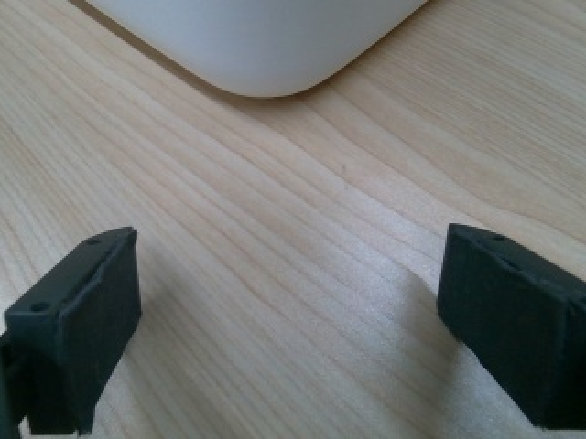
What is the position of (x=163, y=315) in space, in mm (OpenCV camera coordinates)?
(-34, 25, 101)

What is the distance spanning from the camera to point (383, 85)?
0.149m

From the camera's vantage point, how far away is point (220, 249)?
11.2 centimetres

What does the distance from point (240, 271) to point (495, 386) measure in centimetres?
6.9

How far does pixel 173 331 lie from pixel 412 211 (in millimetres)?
77

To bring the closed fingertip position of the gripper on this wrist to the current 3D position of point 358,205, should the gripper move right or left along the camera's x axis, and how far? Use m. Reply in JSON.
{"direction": "right", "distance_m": 0.022}

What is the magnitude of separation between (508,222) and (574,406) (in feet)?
0.221

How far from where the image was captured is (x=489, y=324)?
0.259 ft

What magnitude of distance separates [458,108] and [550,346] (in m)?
0.101

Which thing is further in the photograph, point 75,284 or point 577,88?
point 577,88

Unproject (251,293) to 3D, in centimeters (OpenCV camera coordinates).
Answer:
(-1.1, 2.0, 10.6)

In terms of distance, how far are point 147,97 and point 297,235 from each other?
75 millimetres

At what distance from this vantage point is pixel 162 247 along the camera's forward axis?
110 mm

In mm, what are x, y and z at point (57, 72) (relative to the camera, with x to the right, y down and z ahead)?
(-88, -56, 141)

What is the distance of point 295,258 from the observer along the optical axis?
112 millimetres

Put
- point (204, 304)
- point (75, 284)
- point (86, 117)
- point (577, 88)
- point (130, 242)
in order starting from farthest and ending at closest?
point (577, 88) > point (86, 117) > point (204, 304) > point (130, 242) > point (75, 284)

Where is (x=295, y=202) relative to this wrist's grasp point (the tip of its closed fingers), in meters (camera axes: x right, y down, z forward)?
(0.003, -0.012, 0.009)

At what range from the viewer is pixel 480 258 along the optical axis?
81mm

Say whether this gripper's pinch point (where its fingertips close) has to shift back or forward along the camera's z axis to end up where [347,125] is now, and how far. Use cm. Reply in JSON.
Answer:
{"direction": "forward", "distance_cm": 2.5}

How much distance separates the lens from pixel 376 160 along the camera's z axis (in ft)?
0.432

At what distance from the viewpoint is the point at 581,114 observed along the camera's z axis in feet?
0.487

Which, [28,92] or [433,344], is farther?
[28,92]

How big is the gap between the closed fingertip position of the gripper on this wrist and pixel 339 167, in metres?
0.033

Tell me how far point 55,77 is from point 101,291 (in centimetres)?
11.3

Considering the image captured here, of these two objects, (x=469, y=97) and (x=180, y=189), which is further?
(x=469, y=97)

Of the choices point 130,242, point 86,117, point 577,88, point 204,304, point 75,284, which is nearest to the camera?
point 75,284

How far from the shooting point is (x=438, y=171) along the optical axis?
13.2cm
